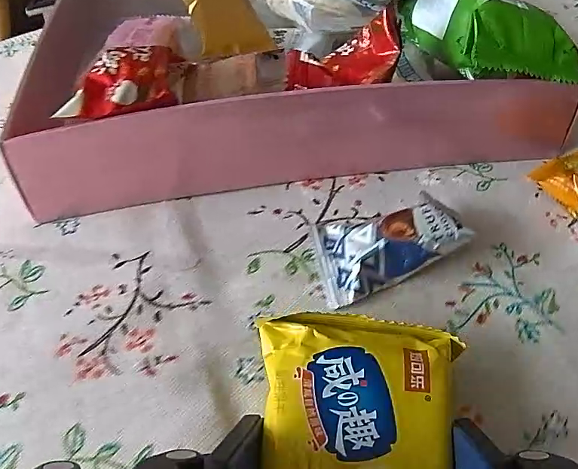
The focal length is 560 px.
Of the two, pixel (77, 427) and the yellow chip packet at (358, 453), the farther is pixel (77, 427).
From the camera's viewpoint, the farther of pixel (56, 46) and pixel (223, 271) is pixel (56, 46).
The range from the camera to pixel (478, 356) is 18 cm.
